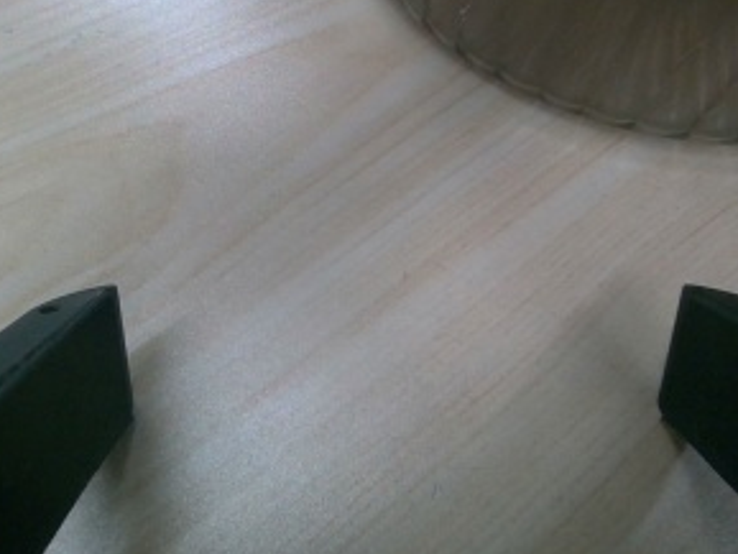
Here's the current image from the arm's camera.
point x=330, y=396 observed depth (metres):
0.101
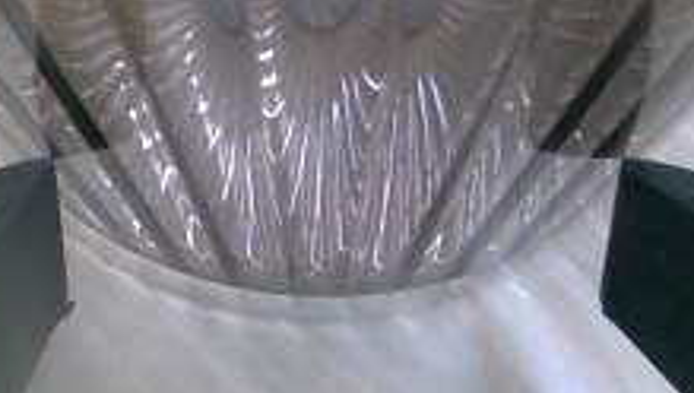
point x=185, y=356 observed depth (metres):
0.132
